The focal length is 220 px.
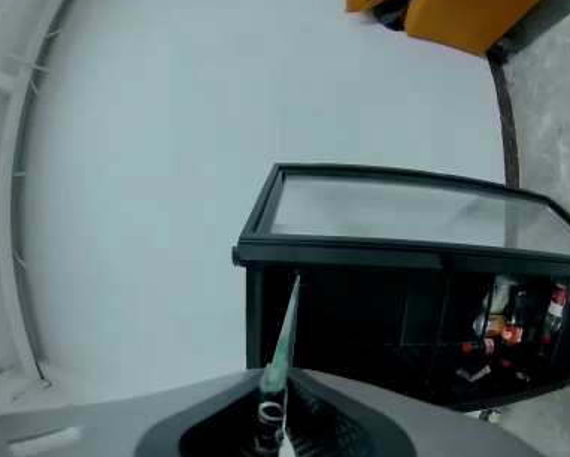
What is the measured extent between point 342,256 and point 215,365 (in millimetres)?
796

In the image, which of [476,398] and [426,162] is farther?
[426,162]

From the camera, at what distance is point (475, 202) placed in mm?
556

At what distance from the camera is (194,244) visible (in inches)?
32.65

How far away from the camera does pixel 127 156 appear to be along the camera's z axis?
0.875 meters

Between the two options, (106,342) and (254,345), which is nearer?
(254,345)

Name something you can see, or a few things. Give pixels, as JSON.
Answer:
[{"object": "shelf", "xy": [279, 324]}]

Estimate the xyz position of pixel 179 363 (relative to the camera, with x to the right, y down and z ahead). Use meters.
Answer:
(-0.476, 0.585, 0.833)

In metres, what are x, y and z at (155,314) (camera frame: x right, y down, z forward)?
(-0.565, 0.356, 0.851)

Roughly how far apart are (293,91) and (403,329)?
3.004ft

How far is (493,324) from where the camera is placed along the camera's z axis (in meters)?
0.510

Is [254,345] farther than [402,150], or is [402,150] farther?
[402,150]

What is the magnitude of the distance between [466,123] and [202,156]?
100.0 cm

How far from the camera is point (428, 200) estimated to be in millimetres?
572

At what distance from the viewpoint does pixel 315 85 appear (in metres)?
0.769

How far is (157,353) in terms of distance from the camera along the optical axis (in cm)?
84.9

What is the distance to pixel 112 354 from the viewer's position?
88.2 cm

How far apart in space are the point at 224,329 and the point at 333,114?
35.32 inches
